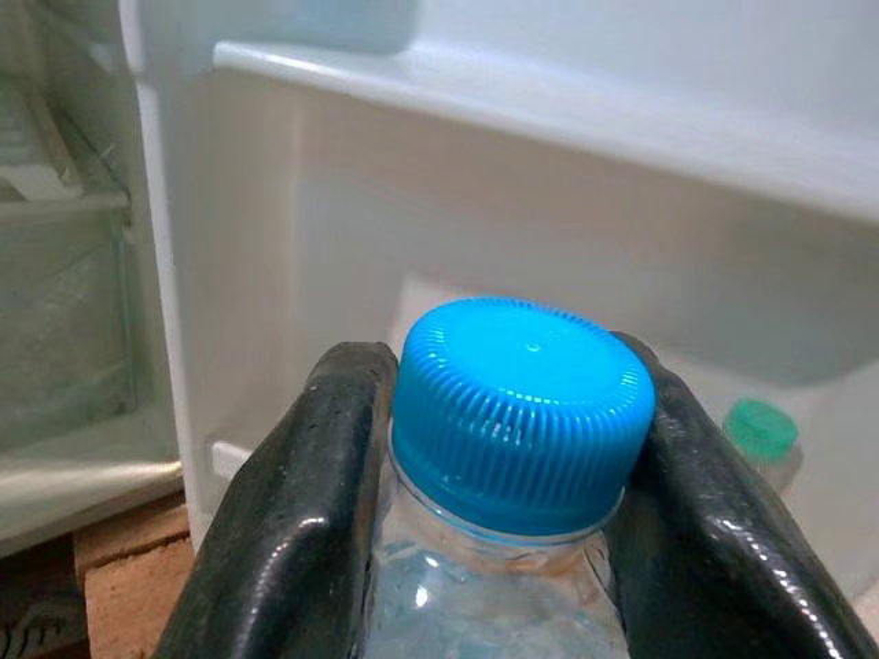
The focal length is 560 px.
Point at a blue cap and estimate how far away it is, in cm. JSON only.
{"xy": [523, 404], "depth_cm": 6.1}
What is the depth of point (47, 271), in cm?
42.6
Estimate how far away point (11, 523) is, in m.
0.42
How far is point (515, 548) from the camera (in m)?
0.07
